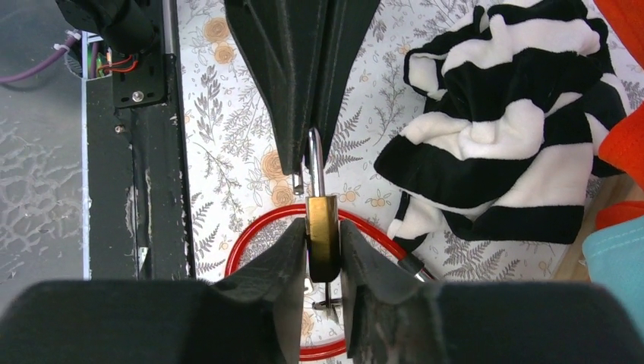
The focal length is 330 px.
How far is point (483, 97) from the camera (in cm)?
31.4
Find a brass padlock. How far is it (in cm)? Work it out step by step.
Location: (323, 227)
Edges: (317, 130), (325, 282)
Span in pixels = sqrt((325 - 317)^2 + (282 - 130)^2) = 152 px
True span: about 5.6 cm
Depth = focal length * true span / span in pixels = 330 * 5.6 / 152 = 12.2 cm
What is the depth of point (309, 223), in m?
0.120
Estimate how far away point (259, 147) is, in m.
0.414
